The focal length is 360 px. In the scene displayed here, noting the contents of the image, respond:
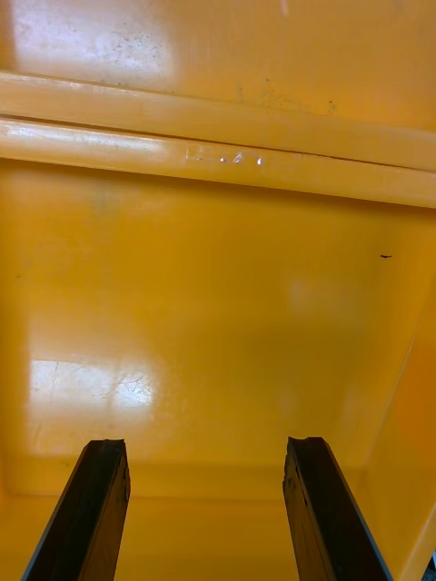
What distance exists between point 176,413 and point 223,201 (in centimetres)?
15.7

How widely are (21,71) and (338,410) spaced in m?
0.302

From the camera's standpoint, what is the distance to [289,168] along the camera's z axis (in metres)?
0.145

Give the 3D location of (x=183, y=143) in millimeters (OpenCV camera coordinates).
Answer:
(-10, -54, 139)

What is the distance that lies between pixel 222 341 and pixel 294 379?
64 millimetres

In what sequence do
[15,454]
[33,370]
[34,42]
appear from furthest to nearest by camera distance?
1. [15,454]
2. [33,370]
3. [34,42]

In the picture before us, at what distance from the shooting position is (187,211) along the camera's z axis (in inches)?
8.36

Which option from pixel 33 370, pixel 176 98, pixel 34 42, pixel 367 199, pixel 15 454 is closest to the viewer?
pixel 176 98

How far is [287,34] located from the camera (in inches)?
7.22

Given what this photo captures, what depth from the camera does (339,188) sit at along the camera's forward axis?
0.150m

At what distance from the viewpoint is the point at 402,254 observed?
23.4 cm

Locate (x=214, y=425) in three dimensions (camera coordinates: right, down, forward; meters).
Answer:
(0.004, 0.109, 0.270)

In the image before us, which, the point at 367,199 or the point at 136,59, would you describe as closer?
the point at 367,199

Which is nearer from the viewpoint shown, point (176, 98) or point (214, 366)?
point (176, 98)

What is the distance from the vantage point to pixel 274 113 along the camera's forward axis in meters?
0.138

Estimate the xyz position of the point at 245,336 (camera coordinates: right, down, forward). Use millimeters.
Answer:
(25, 37, 246)

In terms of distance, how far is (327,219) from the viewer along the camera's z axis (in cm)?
22.1

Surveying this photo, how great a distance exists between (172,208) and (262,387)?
145 millimetres

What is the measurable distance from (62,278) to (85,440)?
0.428 feet

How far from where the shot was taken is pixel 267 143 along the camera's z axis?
141 mm

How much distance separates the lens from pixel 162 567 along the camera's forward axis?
0.259m

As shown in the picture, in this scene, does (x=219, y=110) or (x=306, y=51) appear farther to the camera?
(x=306, y=51)

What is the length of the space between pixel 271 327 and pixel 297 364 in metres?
0.038
